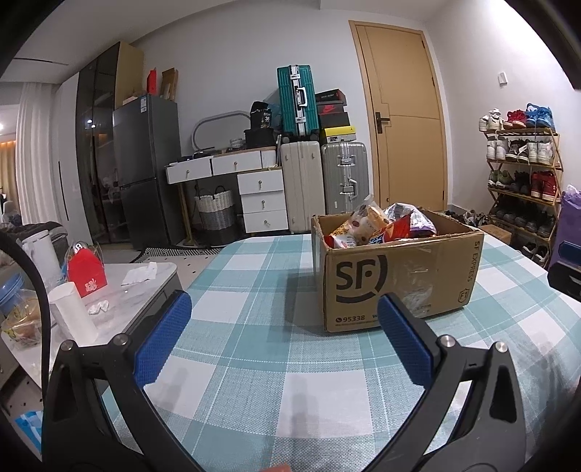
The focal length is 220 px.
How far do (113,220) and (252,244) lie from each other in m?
2.833

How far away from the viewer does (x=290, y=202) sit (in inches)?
77.98

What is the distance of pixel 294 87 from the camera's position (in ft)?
5.577

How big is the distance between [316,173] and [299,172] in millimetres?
153

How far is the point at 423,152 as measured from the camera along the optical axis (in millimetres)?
2255

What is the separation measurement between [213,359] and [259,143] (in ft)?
6.385

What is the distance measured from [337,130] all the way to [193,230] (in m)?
1.867

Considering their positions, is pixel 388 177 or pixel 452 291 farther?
pixel 388 177

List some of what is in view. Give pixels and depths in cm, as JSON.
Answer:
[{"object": "box", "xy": [395, 283], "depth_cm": 24.5}]

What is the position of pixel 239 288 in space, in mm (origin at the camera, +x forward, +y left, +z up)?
(446, 95, -121)

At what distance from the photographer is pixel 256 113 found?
6.071 ft

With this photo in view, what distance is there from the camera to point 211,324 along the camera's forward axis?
0.340 meters

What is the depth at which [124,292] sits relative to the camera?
0.626 metres

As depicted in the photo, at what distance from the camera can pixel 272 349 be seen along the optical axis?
0.282 metres

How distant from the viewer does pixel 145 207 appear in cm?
215.3

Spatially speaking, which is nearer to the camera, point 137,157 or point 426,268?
point 426,268

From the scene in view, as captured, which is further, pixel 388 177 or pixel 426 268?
pixel 388 177

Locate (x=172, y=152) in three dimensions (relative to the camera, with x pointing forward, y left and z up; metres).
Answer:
(2.254, 1.306, 0.894)
